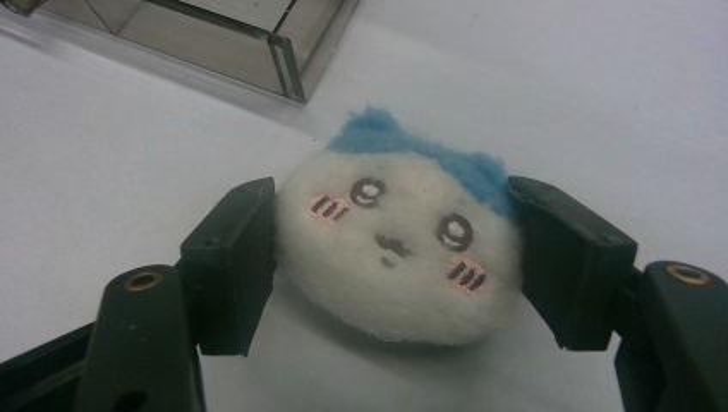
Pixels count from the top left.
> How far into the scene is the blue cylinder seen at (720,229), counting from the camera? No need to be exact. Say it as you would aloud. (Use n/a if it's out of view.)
n/a
